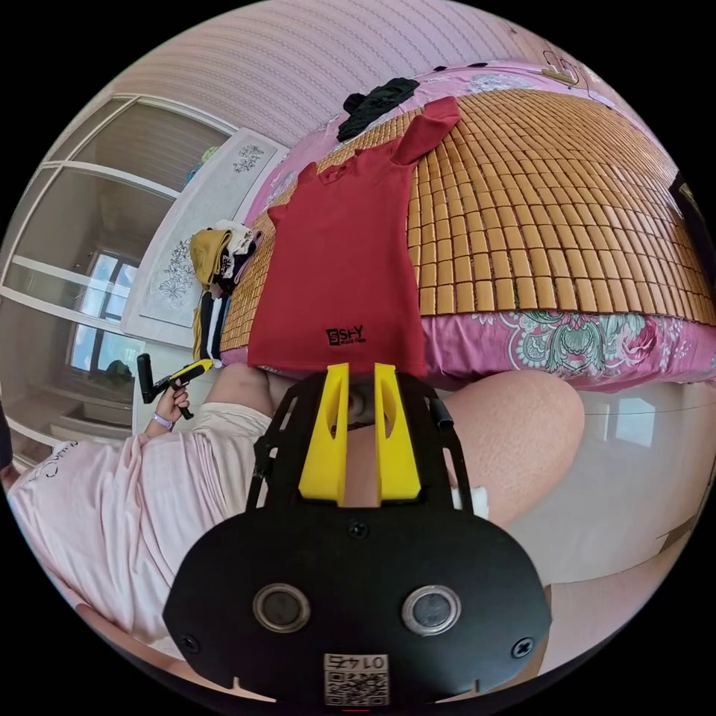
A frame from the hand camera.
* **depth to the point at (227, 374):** 24 inches
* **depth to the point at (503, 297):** 8 inches
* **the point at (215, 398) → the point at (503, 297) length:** 26 inches
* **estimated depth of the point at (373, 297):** 13 inches
